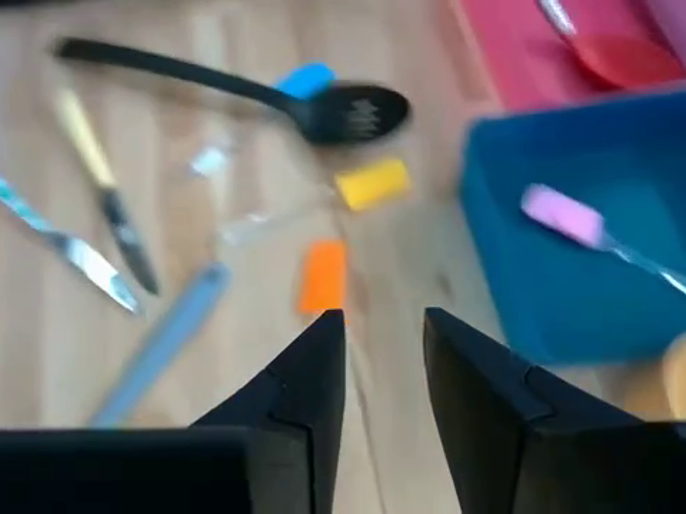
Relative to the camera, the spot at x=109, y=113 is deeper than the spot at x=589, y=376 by 8.5 centimeters.
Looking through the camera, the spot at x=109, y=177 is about 39.4 centimeters away.
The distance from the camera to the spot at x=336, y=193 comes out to 39.2 centimeters.
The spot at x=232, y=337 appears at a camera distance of 34.7 centimeters.
